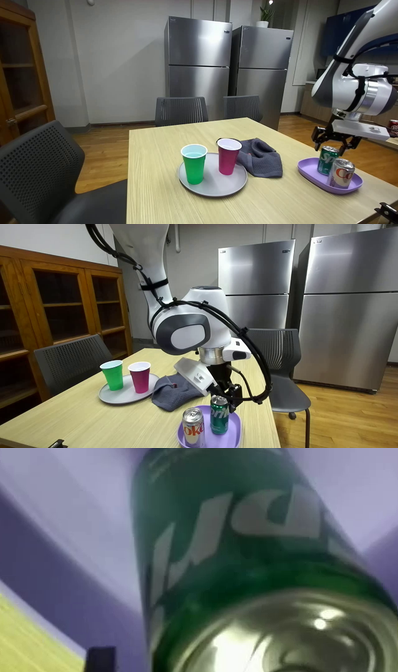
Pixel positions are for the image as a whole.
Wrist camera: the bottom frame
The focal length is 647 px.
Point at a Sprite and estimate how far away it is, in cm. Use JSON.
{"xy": [266, 602], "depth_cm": 12.8}
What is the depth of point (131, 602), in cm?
25.1
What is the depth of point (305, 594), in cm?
12.8
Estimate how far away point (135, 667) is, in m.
0.243
